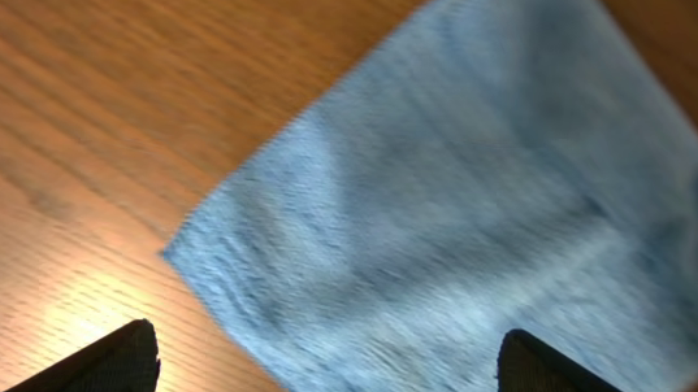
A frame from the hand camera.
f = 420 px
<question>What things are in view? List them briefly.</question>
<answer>A blue cloth, a wooden surface and two black gripper fingers</answer>
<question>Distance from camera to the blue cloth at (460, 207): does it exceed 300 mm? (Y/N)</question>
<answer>N.</answer>
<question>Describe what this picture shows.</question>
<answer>A wrinkled blue cloth lies on a brown wooden surface, with the dark tips of a gripper showing at the bottom edge of the slightly blurry picture.</answer>
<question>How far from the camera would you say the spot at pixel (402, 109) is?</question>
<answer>210 mm.</answer>
